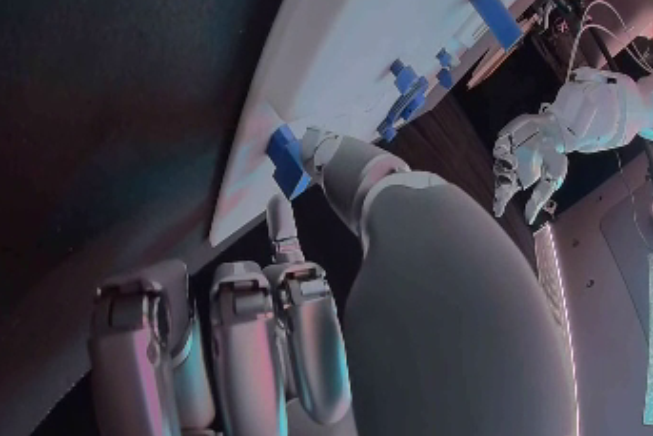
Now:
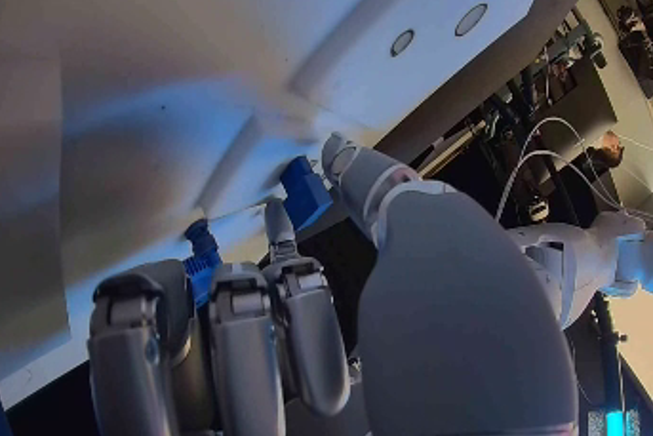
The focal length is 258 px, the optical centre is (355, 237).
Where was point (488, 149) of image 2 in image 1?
[541, 43]
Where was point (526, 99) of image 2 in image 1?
out of view
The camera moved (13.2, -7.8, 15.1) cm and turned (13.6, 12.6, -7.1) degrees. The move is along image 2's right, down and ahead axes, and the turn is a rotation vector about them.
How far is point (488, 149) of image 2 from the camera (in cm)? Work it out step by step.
Same point in image 1: (541, 43)
Lens distortion: too large to triangulate
Estimated depth ≈ 198.0 cm
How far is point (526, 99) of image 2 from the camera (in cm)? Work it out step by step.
Same point in image 1: out of view, so can't triangulate
Estimated depth ≈ 56.7 cm
